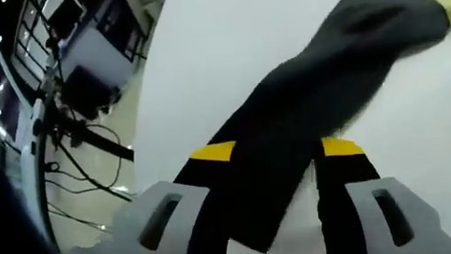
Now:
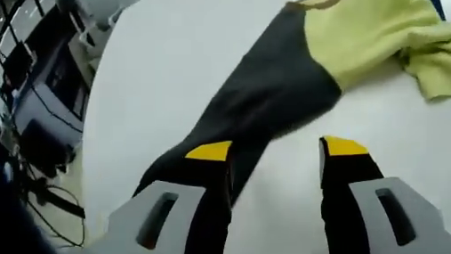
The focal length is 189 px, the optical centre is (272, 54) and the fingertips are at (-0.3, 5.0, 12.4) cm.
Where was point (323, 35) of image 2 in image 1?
out of view
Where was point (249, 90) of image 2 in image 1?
[371, 6]
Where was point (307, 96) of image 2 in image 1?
[428, 20]
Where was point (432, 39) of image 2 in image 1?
out of view
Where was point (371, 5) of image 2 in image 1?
out of view
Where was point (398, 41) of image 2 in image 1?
out of view
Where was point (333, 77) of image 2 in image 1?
[445, 9]
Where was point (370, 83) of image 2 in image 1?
out of view
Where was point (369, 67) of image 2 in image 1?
out of view
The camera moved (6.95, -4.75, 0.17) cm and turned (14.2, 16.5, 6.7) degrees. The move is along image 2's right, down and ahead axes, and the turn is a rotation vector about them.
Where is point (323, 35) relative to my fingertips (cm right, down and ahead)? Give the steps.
Same point in image 1: out of view, so can't triangulate
Estimated depth ≈ 25.8 cm
Right of the camera = (x - centre x) · depth / focal length = (323 - 272) · 25.8 / 189 = 7.0 cm
Down from the camera = (y - centre y) · depth / focal length = (35 - 54) · 25.8 / 189 = -2.6 cm
From the fingertips = (right, down, depth) - fingertips = (7.0, -2.6, 25.8) - (-0.3, 5.0, 12.4) = (7.3, -7.6, 13.4) cm
Is that point where the fingertips would close? no
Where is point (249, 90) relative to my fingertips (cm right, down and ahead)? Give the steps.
Same point in image 1: (371, 6)
Lens distortion: too large to triangulate
Estimated depth ≈ 19.8 cm
Right of the camera ≈ -2.5 cm
Down from the camera ≈ 3.9 cm
From the fingertips = (right, down, depth) - fingertips = (-2.5, 3.9, 19.8) - (-0.3, 5.0, 12.4) = (-2.2, -1.1, 7.4) cm
Is that point where the fingertips would close? no
